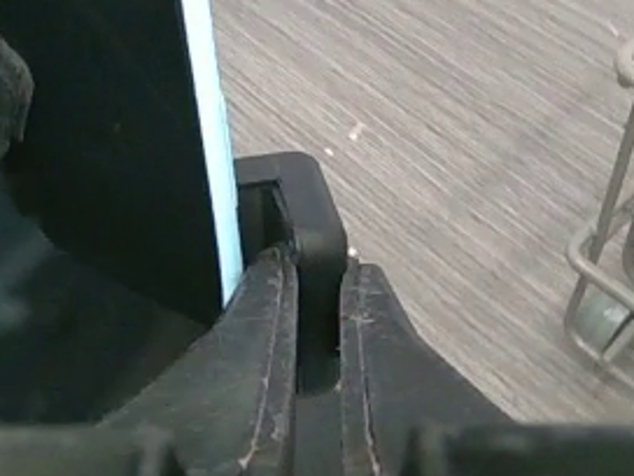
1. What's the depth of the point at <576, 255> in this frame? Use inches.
around 9.8 in
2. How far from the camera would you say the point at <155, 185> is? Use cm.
around 12.7 cm
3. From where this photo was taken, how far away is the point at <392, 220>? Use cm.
around 37.9 cm
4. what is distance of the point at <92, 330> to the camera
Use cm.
around 15.0 cm
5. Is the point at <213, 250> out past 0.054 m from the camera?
yes
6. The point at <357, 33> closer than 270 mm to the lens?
no
